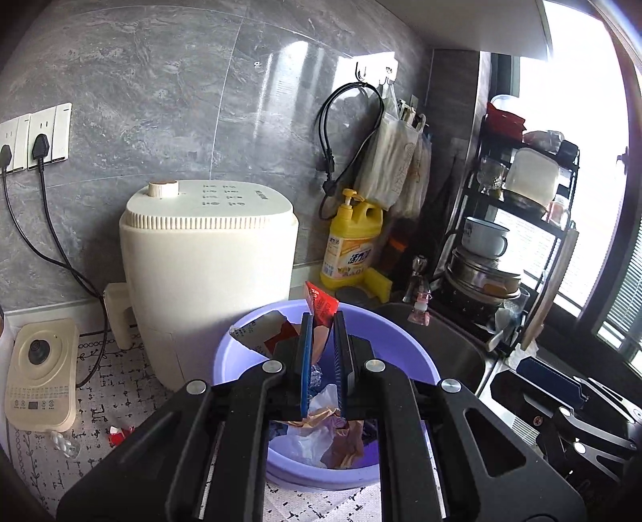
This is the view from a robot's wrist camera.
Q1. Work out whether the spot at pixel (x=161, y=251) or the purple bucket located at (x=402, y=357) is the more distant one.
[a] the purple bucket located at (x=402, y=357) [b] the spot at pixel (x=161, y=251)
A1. a

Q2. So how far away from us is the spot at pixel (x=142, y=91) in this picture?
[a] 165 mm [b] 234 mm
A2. b

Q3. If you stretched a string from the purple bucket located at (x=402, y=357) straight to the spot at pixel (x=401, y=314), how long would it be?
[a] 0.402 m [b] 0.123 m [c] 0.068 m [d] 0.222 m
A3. a

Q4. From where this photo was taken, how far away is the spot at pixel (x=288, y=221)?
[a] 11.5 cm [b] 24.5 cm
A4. b

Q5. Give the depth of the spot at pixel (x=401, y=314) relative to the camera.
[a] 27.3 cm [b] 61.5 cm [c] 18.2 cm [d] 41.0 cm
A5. b

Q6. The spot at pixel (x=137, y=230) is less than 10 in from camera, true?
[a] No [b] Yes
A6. b

